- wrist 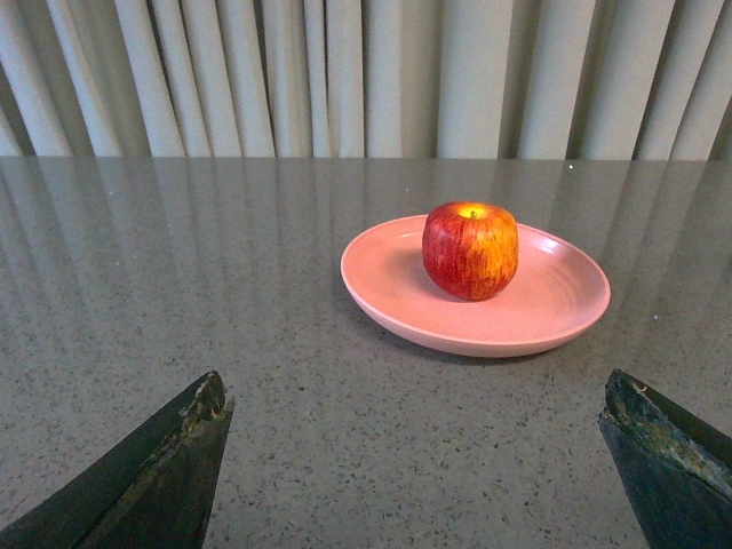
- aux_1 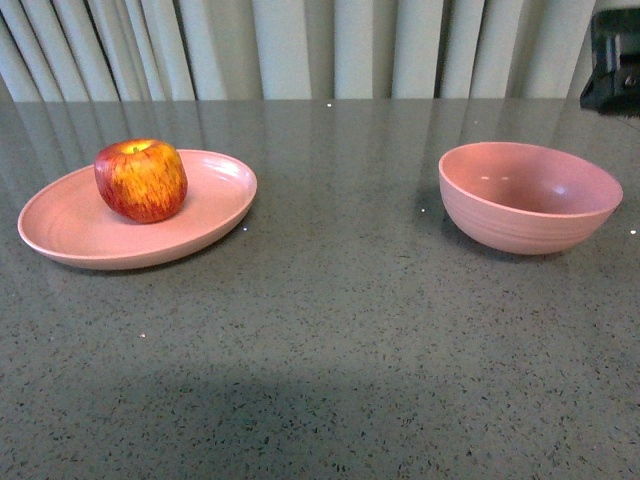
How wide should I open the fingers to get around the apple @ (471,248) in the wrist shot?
That'd be about 6.7 centimetres.
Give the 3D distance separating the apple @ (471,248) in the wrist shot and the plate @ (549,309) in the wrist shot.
They're about 8.0 centimetres apart.
